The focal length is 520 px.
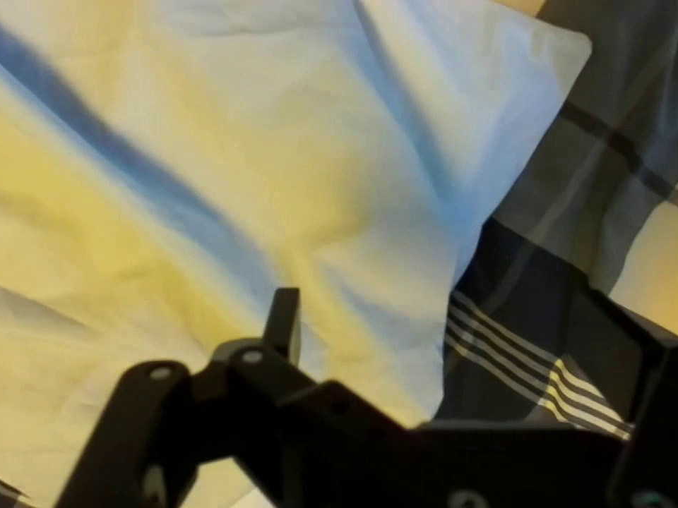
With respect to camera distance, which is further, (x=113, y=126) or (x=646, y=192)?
(x=646, y=192)

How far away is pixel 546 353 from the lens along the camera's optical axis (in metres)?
0.373

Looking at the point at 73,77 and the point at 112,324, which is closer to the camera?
the point at 73,77

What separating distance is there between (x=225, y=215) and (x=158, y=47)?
0.279 feet

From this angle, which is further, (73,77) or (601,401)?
(601,401)

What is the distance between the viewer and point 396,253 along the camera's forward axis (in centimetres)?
27.8

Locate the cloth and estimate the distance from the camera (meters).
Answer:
(218, 161), 0.251 meters

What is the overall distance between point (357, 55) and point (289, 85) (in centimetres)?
3.9

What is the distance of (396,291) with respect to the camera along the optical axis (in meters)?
0.284

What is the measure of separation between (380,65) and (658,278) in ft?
0.786

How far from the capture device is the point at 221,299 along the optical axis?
0.275 metres

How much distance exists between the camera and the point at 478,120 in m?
0.284

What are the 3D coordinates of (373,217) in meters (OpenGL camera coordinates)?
(0.017, 0.019, -0.266)

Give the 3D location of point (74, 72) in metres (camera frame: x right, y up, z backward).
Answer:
(-0.127, 0.087, -0.248)

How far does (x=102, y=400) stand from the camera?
0.283 metres

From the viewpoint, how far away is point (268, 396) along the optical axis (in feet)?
0.329

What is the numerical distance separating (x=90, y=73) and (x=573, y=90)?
0.268 m

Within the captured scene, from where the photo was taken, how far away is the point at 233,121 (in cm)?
24.5
